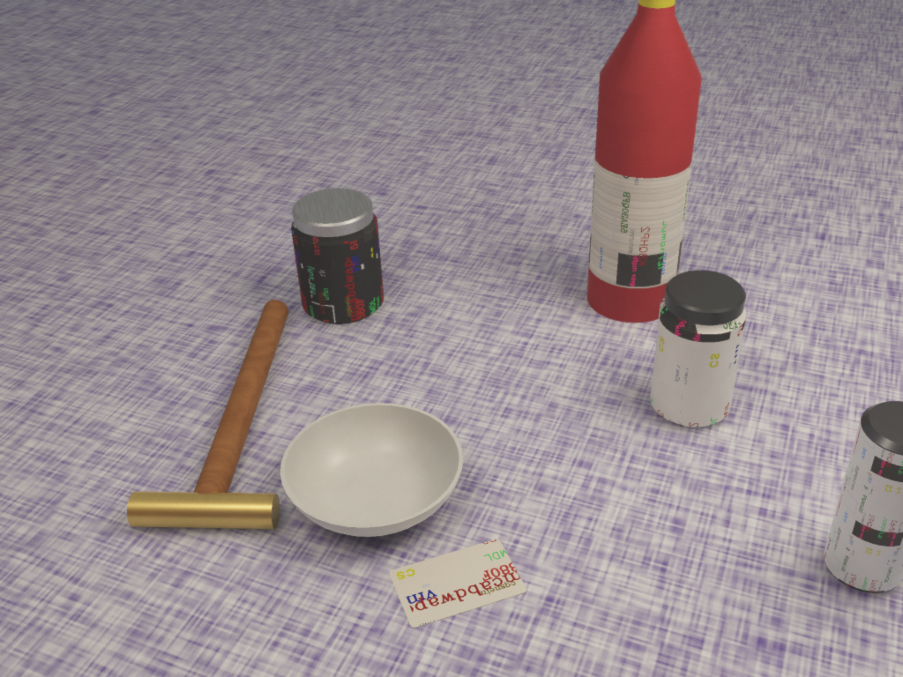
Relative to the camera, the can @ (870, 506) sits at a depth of 62.9 cm.
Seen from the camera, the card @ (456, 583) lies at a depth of 69.1 cm.
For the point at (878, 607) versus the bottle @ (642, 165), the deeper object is the bottle @ (642, 165).
